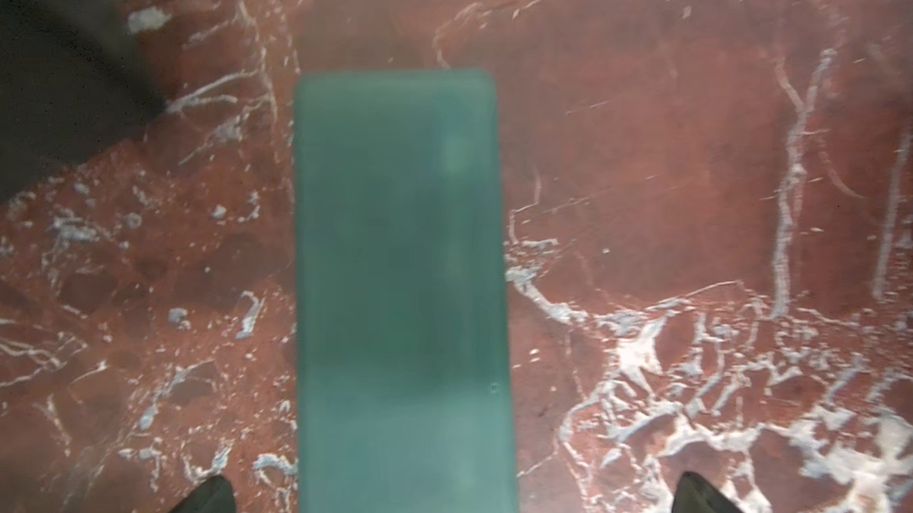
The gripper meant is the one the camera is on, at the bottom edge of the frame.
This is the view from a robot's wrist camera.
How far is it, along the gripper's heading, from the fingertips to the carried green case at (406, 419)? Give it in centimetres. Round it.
4 cm
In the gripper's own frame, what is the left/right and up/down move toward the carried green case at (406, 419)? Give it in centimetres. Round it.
1 cm left and 2 cm down
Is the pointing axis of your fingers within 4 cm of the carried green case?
Yes
